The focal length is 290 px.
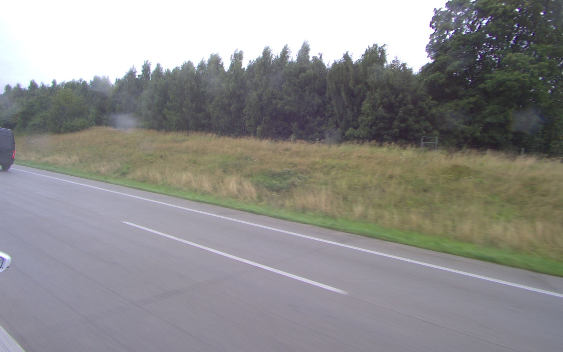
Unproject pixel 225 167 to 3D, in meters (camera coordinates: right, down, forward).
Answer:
(-4.67, -1.34, 23.79)

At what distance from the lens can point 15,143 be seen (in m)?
17.9

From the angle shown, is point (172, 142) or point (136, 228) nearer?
point (136, 228)

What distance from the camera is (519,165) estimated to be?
18395 mm

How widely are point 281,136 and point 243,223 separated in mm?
32667

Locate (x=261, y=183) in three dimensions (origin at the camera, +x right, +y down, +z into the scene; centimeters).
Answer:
(-145, -2, 1951)

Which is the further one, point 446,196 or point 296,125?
point 296,125

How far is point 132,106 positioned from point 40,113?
656 inches

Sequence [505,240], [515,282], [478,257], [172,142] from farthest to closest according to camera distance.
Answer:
[172,142]
[505,240]
[478,257]
[515,282]

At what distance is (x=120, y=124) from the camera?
6276 cm

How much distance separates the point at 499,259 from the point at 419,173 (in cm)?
998

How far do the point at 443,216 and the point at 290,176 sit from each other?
983 centimetres

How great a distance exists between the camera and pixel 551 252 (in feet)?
36.0

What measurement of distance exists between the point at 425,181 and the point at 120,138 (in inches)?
1496

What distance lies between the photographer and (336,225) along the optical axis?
1205 cm

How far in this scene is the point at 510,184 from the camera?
609 inches

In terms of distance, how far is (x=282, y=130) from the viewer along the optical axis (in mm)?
43177

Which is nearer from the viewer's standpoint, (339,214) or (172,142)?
(339,214)

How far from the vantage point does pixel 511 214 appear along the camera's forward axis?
43.1 ft

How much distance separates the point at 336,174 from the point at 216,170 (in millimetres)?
9533

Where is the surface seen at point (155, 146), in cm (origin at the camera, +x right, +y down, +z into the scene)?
(-1473, -417, 3340)

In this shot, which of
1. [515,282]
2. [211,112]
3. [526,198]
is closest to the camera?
[515,282]

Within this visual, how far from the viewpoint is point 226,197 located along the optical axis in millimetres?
18865
